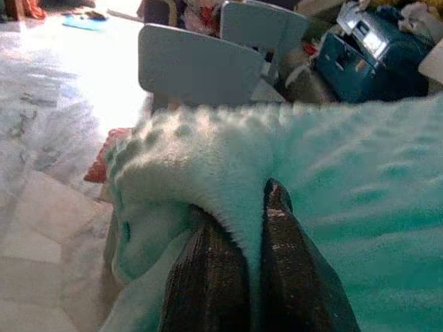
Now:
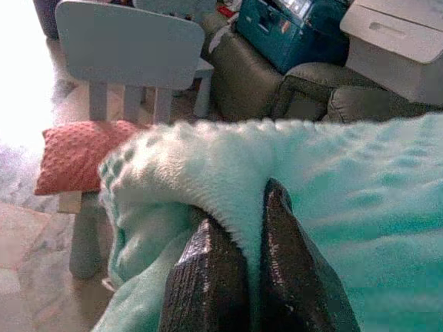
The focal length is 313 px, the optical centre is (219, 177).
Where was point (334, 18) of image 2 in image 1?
[413, 59]
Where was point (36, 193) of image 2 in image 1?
[85, 179]
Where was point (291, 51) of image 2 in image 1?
[362, 89]
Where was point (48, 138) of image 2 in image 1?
[109, 136]
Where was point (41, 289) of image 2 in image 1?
[75, 267]
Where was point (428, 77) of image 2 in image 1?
out of view
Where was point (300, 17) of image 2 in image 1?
[375, 57]
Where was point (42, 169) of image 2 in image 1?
[95, 160]
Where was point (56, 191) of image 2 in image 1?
[100, 179]
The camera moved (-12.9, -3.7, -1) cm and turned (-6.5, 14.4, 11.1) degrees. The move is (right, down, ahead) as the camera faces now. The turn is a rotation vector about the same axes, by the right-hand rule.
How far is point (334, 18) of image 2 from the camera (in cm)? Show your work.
In image 1: (413, 59)
Lens distortion: small
With the camera's turn undone = (413, 59) rotated by (6.5, -14.4, -11.1) degrees = (297, 5)
Disparity in x = 297 - 334 = -37 px
Pixels from centre = 297 - 219 = 78 px
Depth = (focal length * move right - pixels from centre * move ahead) / disparity = (313 * (-12.9) - 78 * (-1)) / (-37) = (-4037.7 - (-78)) / (-37) = -3959.7 / (-37) = 107.0 cm
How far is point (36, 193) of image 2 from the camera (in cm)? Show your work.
In image 1: (85, 179)
Lens distortion: small
With the camera's turn undone = (85, 179) rotated by (6.5, -14.4, -11.1) degrees = (-22, 179)
Disparity in x = -22 - 36 = -58 px
Pixels from centre = -22 - 219 = -241 px
Depth = (focal length * move right - pixels from centre * move ahead) / disparity = (313 * (-12.9) - (-241) * (-1)) / (-58) = (-4037.7 - 241) / (-58) = -4278.7 / (-58) = 73.8 cm
